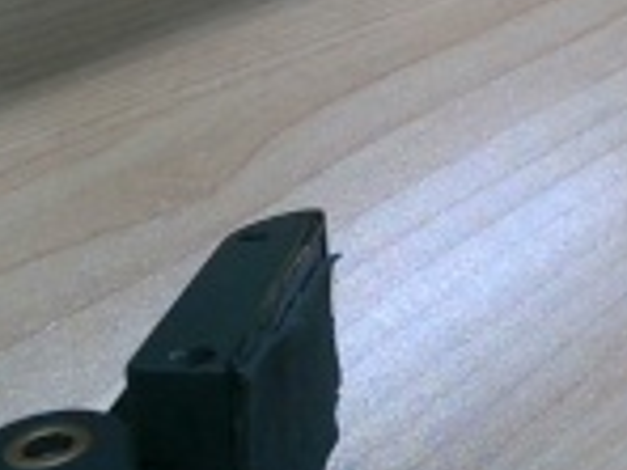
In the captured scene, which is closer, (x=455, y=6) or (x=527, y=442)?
(x=527, y=442)

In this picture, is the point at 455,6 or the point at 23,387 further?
the point at 455,6

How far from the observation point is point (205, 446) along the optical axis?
8.0 centimetres

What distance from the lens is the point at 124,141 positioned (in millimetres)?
172

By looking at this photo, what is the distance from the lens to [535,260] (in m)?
0.17

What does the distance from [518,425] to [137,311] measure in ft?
0.21

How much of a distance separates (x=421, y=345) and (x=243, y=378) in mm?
83

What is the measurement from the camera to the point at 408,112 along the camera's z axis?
0.595 ft

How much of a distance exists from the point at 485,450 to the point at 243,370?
0.08 metres

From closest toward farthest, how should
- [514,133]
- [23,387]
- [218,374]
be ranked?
[218,374], [23,387], [514,133]

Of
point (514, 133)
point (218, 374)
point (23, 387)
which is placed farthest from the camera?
point (514, 133)

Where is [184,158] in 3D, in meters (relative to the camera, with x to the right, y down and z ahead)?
(-0.022, -0.013, 0.172)

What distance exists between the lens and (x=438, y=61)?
0.618ft

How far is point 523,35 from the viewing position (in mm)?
194

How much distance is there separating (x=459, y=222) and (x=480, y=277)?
0.01m

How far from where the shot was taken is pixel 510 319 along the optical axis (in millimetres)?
161

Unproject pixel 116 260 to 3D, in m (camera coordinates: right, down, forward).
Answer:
(-0.031, 0.005, 0.161)

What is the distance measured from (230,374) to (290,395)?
15 millimetres

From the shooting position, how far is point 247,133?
17.5cm

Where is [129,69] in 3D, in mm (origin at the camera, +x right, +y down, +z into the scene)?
(-32, -30, 180)

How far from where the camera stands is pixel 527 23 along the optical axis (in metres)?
0.20
